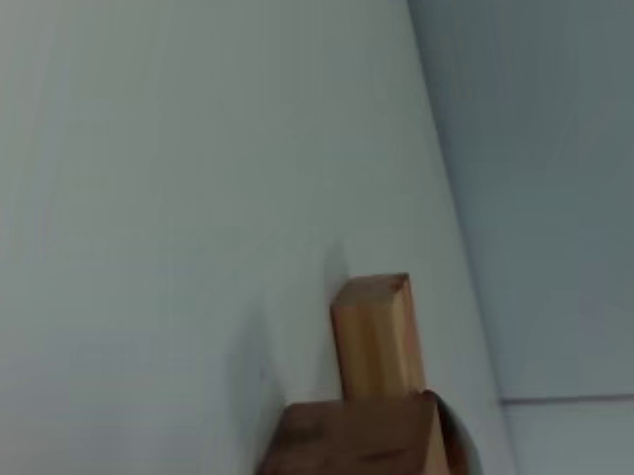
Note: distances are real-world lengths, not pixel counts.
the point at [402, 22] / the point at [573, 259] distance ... 6.6 inches
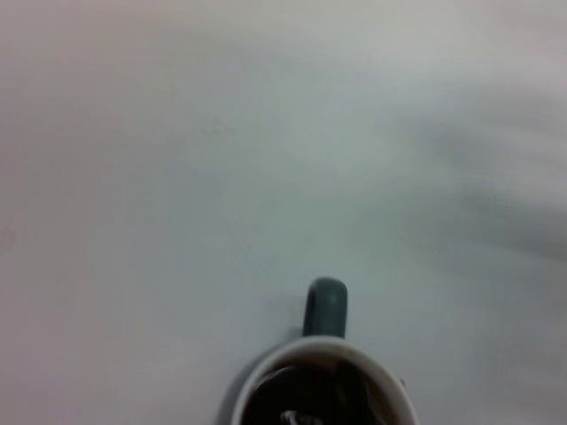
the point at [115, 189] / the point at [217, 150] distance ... 2.8 inches
